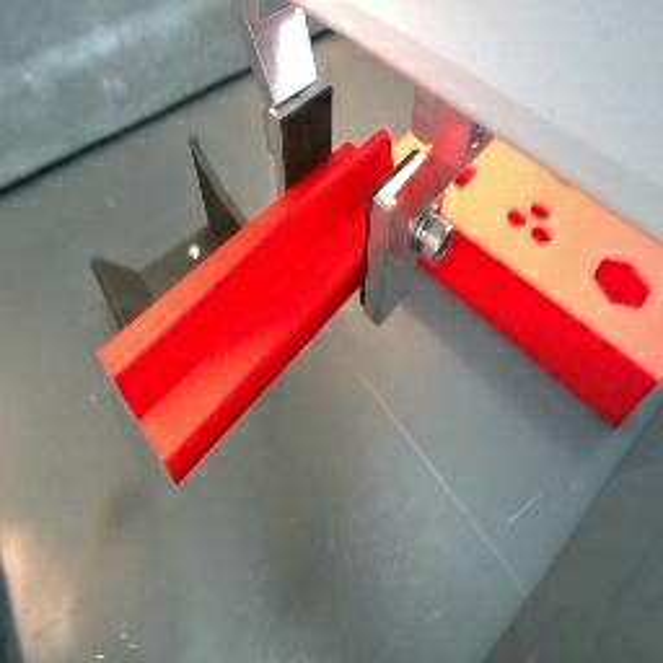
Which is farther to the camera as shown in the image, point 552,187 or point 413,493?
point 552,187

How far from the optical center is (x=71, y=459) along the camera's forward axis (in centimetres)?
28.0

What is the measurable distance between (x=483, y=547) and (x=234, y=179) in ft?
1.091

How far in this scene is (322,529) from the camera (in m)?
0.255

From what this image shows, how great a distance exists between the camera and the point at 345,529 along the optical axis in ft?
0.836

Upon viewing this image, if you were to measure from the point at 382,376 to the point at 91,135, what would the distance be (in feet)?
1.222

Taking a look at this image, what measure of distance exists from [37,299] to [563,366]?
1.401 ft

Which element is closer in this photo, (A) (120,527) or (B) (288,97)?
(B) (288,97)

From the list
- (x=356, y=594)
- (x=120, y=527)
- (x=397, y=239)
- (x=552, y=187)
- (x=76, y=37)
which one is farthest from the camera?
(x=76, y=37)

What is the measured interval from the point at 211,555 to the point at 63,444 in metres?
0.128

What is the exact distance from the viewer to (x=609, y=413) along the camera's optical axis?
10.95 inches

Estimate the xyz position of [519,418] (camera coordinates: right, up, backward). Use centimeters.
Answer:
(13.9, -4.7, -28.7)

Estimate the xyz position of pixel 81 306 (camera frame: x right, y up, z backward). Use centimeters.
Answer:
(-20.7, 1.6, -34.2)

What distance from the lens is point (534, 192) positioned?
1.050ft

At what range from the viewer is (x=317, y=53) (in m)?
0.529

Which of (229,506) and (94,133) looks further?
(94,133)

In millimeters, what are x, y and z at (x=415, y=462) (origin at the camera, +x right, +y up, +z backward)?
(62, -67, -274)

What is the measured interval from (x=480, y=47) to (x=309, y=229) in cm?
7.1

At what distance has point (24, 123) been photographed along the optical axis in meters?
0.411

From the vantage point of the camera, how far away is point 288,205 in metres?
0.122

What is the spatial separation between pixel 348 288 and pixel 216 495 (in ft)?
0.608

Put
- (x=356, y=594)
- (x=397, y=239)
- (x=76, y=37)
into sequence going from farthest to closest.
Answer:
1. (x=76, y=37)
2. (x=356, y=594)
3. (x=397, y=239)

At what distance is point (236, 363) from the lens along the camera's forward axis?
0.108m
